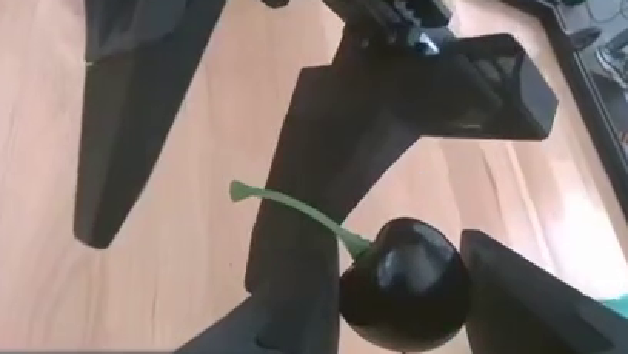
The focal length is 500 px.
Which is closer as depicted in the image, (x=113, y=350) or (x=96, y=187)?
(x=96, y=187)

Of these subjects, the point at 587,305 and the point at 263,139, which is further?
the point at 263,139

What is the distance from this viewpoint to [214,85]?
30.8 cm

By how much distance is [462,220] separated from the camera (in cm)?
36.6

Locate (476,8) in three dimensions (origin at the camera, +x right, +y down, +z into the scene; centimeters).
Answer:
(17.7, -18.3, 53.3)

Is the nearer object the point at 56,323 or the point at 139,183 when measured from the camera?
the point at 139,183

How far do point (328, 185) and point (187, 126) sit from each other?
0.548 feet

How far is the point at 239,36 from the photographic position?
1.107 feet

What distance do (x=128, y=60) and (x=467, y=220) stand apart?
1.034ft

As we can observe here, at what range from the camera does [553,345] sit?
0.205 feet

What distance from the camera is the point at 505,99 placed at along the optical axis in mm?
153

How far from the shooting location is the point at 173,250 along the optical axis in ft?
0.814

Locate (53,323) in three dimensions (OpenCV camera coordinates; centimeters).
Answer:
(-10.6, 6.0, 20.9)

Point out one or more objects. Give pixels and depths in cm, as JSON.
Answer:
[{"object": "dark berry", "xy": [402, 285], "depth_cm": 9.4}]

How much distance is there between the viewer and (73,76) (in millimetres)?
264

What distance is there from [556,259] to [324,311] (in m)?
0.376

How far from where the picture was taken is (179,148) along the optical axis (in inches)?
10.84

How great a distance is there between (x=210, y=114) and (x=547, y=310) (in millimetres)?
253
